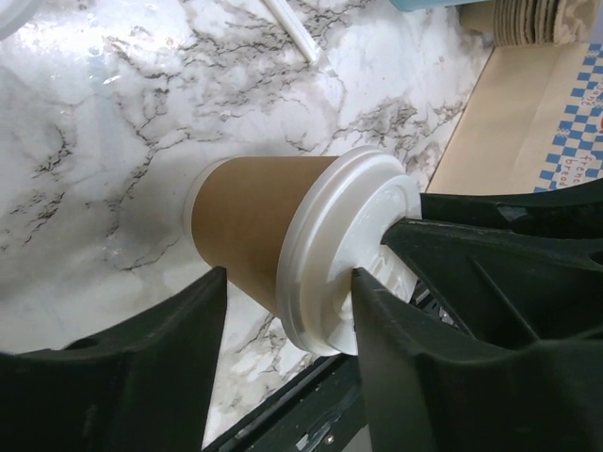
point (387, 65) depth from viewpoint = 304 millimetres.
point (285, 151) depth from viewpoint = 239 millimetres.
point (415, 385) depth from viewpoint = 65 millimetres.
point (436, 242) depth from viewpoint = 154 millimetres.
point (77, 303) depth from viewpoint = 164 millimetres.
